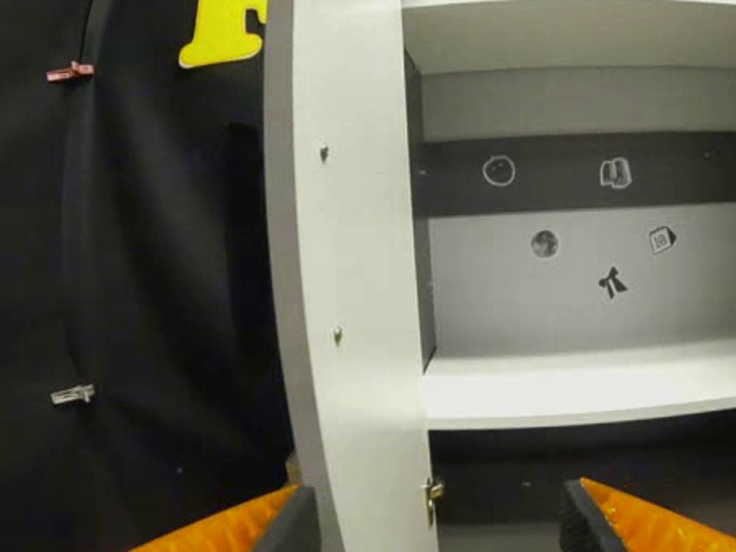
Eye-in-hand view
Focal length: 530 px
- Quick one: depth of pixel (534,551)? Use inches.
- The camera is 18.2 in from pixel (534,551).
- Pixel (534,551) to pixel (731,401), how far? Use inches.
- About 10.6 in, straight-line.
- What's the 3D distance pixel (176,20) to pixel (144,61)? Use inches.
- That's roughly 5.1 in.
- Pixel (474,168) to pixel (249,385), how far? Use inches.
- Just about 26.6 in.
- Of the two, pixel (474,168) and pixel (249,385), which is closest to the camera?
- Pixel (474,168) is in front.
- What's the distance from my viewpoint to pixel (144,61)? Use inches.
- Approximately 39.7 in.
